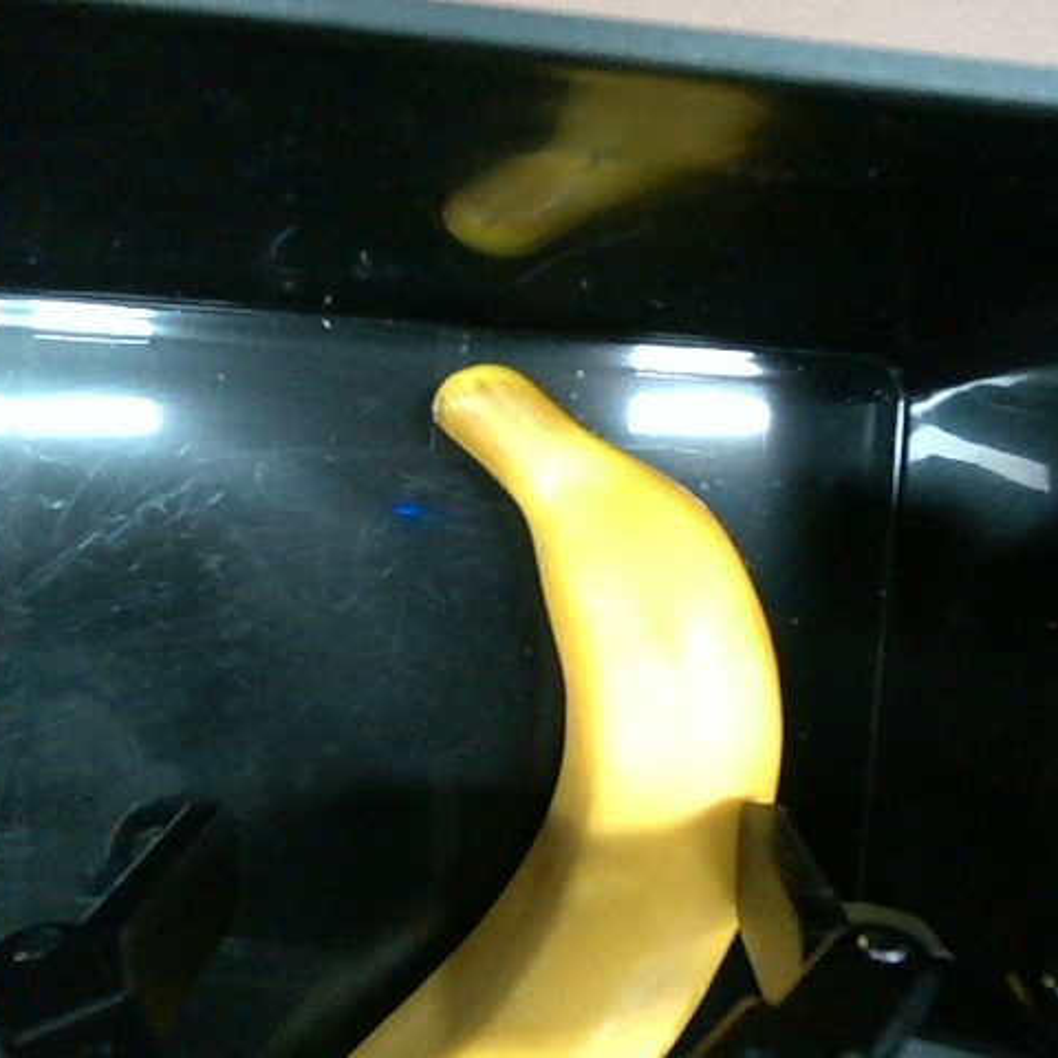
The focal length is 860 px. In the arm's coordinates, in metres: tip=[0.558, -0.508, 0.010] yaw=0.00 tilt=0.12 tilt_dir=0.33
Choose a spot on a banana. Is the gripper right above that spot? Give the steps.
Banana: at (635, 843)
Where the gripper would land: (483, 834)
Error right in the image ≈ 0.026 m
Error up in the image ≈ 0.009 m
Image right, in the arm's axes = (cos(yaw), sin(yaw)) = (cos(0.00), sin(0.00)) = (1.000, 0.000)
Image up, in the arm's axes = (-sin(yaw), cos(yaw)) = (0.000, 1.000)
Move = error right * image right + error up * image up = 0.026 * (1.000, 0.000) + 0.009 * (0.000, 1.000) = (0.026, 0.009) m
Target = tip + move = (0.558, -0.508) + (0.026, 0.009) = (0.584, -0.499) m
Distance to move = sqrt(0.026^2 + 0.009^2) = 0.028 m
Lined up (within 0.02 m)? 0.028 >= 0.02, so no
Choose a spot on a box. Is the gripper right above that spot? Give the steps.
Box: at (93, 574)
Where the gripper would land: (483, 834)
Error right in the image ≈ -0.075 m
Error up in the image ≈ 0.057 m
Image right, in the arm's axes = (cos(yaw), sin(yaw)) = (cos(0.00), sin(0.00)) = (1.000, 0.000)
Image up, in the arm's axes = (-sin(yaw), cos(yaw)) = (0.000, 1.000)
Move = error right * image right + error up * image up = -0.075 * (1.000, 0.000) + 0.057 * (0.000, 1.000) = (-0.075, 0.057) m
Target = tip + move = (0.558, -0.508) + (-0.075, 0.057) = (0.483, -0.451) m
Distance to move = sqrt((-0.075)^2 + 0.057^2) = 0.094 m
Lined up (within 0.02 m)? 0.094 >= 0.02, so no
